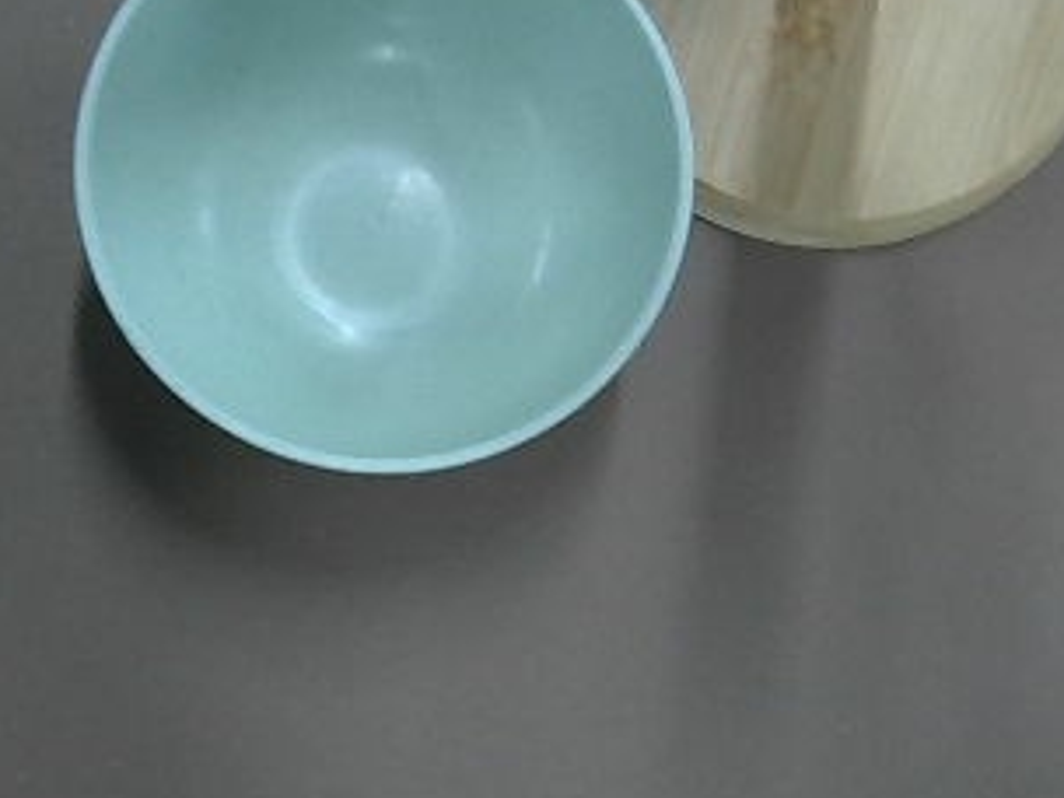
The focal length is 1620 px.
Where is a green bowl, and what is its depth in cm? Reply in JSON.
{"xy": [383, 134], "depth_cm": 39.9}
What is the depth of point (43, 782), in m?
0.394
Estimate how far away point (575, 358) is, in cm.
36.3
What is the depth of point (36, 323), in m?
0.402
